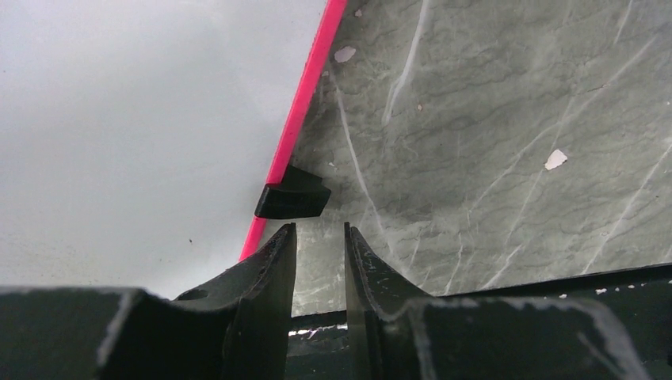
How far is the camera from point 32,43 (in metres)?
0.110

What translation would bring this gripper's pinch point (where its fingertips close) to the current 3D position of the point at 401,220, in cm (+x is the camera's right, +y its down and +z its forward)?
(3.9, -0.3, 1.9)

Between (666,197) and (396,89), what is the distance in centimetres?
14.4

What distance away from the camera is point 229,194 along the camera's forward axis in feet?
0.450

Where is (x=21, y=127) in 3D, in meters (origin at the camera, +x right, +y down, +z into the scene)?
(-0.113, -0.024, 0.122)

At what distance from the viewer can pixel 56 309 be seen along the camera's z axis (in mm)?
33

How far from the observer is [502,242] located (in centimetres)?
17.5

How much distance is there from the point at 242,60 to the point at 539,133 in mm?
127

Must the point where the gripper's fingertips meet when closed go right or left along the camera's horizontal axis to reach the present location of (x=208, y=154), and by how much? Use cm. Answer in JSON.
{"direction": "left", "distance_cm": 4.2}

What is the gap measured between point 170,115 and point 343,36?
0.071m

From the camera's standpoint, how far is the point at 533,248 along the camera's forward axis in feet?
0.581

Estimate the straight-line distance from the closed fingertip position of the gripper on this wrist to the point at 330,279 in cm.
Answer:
4.7

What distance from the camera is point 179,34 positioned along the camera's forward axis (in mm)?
110

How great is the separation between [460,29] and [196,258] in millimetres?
145

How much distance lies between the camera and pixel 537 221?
17.0 cm

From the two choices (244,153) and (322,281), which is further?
(322,281)

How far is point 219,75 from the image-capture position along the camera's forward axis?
116 millimetres

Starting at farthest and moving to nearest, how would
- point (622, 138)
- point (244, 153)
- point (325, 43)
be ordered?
point (622, 138) > point (244, 153) > point (325, 43)

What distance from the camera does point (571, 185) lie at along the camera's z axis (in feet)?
0.527

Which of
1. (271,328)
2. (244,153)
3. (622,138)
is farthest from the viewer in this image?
(622,138)

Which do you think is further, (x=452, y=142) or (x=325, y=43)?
(x=452, y=142)

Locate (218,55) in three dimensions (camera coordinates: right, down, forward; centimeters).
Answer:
(-3.9, -4.6, 11.3)

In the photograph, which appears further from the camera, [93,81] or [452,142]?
[452,142]

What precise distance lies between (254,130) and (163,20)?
0.044 metres

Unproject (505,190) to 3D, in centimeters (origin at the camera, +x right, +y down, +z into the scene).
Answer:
(8.1, -0.1, 16.2)

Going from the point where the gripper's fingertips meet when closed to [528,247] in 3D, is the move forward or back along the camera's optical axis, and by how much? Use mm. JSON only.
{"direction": "forward", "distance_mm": 27}

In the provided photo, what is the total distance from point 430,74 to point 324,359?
0.174 metres
